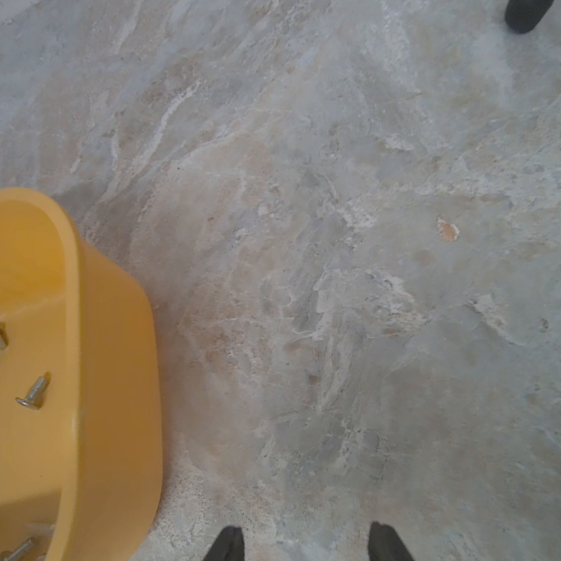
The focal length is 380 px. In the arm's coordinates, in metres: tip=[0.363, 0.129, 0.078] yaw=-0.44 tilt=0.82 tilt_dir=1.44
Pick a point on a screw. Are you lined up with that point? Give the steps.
Screw: at (9, 560)
Spot straight below the gripper: (355, 509)
Gap right in the picture ≈ -0.169 m
Gap up in the picture ≈ -0.028 m
Picture right, in the arm's axes = (cos(yaw), sin(yaw)) = (cos(-0.44), sin(-0.44)) = (0.905, -0.426)
Picture up, in the arm's axes = (-sin(yaw), cos(yaw)) = (0.426, 0.905)
Move = gap right × picture right + gap up × picture up = -0.169 × (0.905, -0.426) + (-0.028) × (0.426, 0.905) = (-0.165, 0.047) m
Goal = tip + move = (0.363, 0.129) + (-0.165, 0.047) = (0.198, 0.176) m
Distance to move = √((-0.165)² + 0.047²) = 0.172 m
Lined up (within 0.02 m)? 0.172 ≥ 0.02, so no
